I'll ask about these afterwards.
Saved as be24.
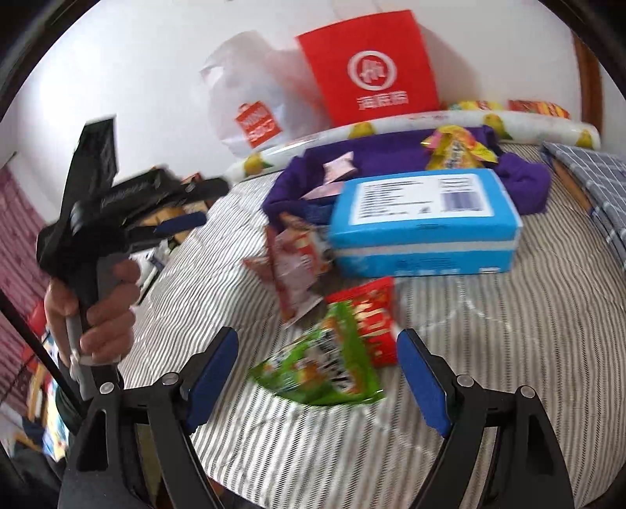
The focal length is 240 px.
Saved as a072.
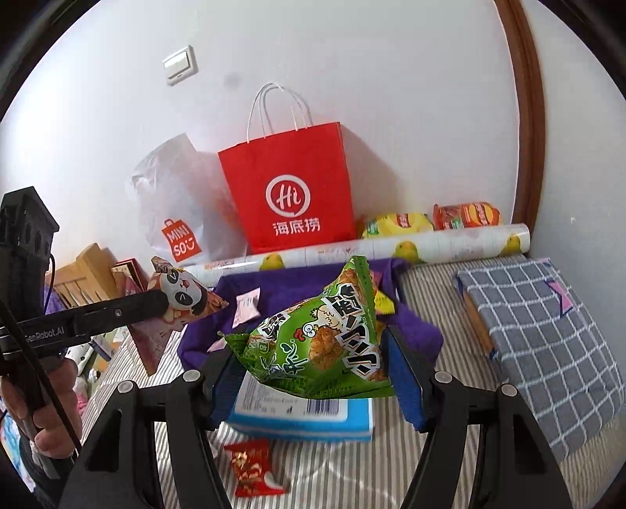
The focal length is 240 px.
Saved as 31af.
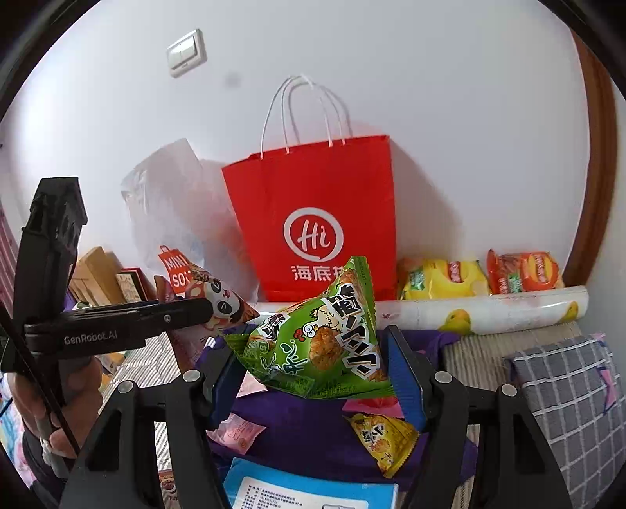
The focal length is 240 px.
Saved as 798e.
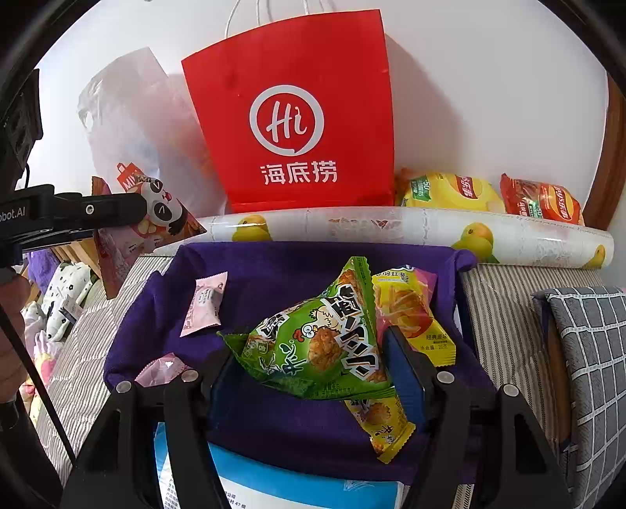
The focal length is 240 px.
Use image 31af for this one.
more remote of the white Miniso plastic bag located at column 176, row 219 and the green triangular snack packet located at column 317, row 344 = the white Miniso plastic bag
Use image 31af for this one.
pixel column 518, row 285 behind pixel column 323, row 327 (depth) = 229 mm
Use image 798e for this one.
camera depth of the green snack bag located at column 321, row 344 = 86 mm
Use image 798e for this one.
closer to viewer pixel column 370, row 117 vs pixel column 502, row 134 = pixel column 370, row 117
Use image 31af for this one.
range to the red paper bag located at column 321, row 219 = 311 mm
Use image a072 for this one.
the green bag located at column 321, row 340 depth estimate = 86 mm
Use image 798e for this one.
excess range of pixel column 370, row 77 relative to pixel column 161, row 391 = 107 mm
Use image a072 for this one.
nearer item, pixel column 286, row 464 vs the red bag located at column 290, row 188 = pixel column 286, row 464
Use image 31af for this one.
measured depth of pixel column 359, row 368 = 95 mm
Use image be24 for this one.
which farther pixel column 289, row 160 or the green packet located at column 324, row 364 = pixel column 289, row 160
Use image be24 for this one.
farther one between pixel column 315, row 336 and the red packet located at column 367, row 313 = the red packet located at column 367, row 313
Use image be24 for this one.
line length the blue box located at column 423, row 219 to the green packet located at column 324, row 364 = 120 mm
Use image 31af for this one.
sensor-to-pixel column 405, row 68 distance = 252 mm
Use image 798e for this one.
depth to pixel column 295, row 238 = 256 mm
